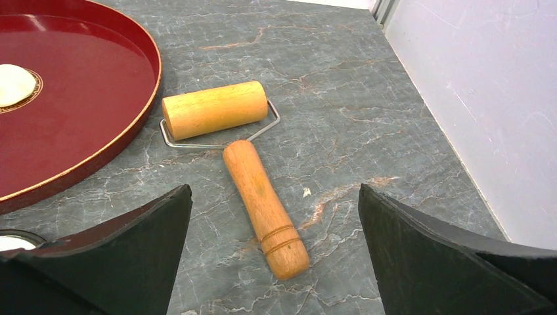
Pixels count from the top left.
Question for the scene: gripper goes 10cm ahead in its facing direction — is the red plate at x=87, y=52 still beyond it?
(A) No
(B) Yes
(B) Yes
Find the depth of the round pale wrapper.
(A) 66.1cm
(B) 17.5cm
(C) 42.5cm
(D) 27.3cm
(D) 27.3cm
lateral offset of the red plate from the gripper fingers?
(A) 21.7cm right
(B) 21.7cm left
(B) 21.7cm left
How far apart sideways are the gripper tips and the round pale wrapper, and in what direction?
(A) 25.0cm right
(B) 25.0cm left
(B) 25.0cm left
